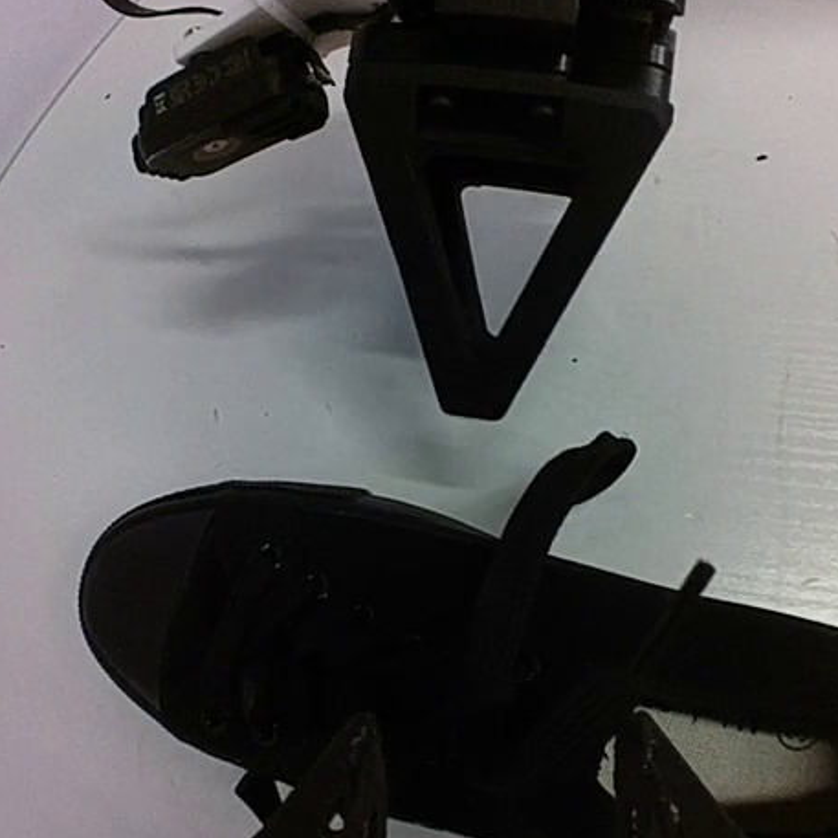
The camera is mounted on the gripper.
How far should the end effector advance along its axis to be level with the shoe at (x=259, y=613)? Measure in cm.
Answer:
4.8 cm.
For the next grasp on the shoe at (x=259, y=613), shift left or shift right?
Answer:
Left.
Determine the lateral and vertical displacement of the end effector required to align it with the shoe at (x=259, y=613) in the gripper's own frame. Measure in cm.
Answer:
6.4 cm to the left, 2.1 cm down.
